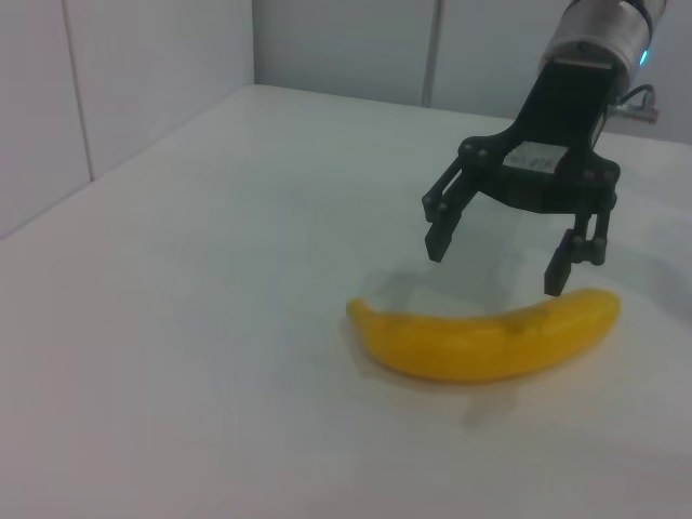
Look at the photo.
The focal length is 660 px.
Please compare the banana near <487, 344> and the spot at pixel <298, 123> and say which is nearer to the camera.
The banana near <487, 344>.
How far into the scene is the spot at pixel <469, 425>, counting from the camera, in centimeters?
37.2 cm.
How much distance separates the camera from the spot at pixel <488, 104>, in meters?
0.864 m.
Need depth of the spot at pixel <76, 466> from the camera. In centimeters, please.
33.2 cm.
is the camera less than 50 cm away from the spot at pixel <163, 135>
Nope.
